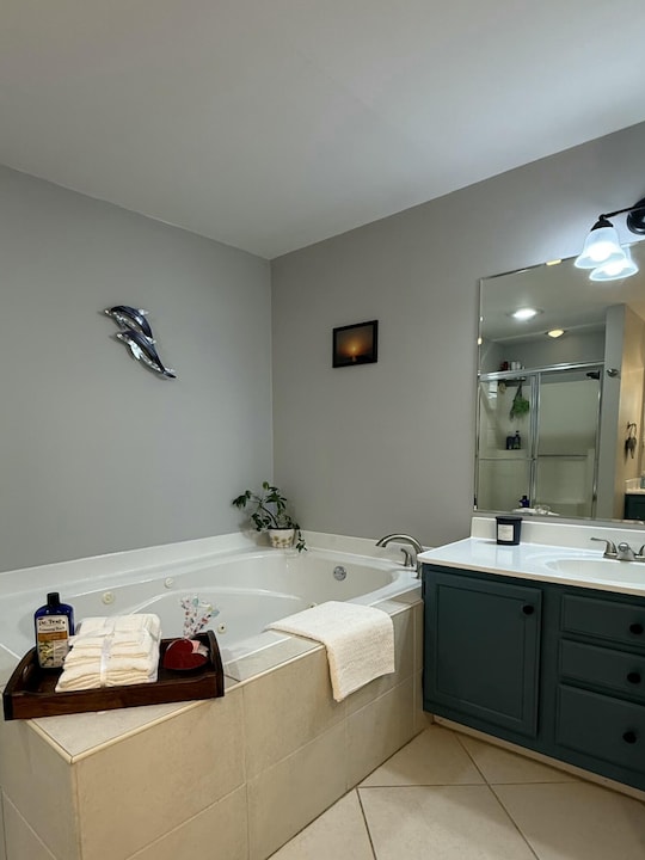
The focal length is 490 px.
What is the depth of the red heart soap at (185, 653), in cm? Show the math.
Opposite edges: (162, 656), (208, 656)
Actual size ≈ 12.3 cm
Size in the image = 208 - 162 = 46 px
Distance = focal length · actual size / size in the image = 490 · 12.3 / 46 = 131.0 cm
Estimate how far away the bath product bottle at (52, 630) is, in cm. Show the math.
Opposite edges: (54, 592), (54, 669)
Actual size ≈ 21.0 cm
Size in the image = 669 - 592 = 77 px
Distance = focal length · actual size / size in the image = 490 · 21.0 / 77 = 133.6 cm
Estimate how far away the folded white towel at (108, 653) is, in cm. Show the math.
Opposite edges: (55, 690), (157, 616)
Actual size ≈ 32.3 cm
Size in the image = √((157 - 55)² + (690 - 616)²) = 126 px
Distance = focal length · actual size / size in the image = 490 · 32.3 / 126 = 125.6 cm
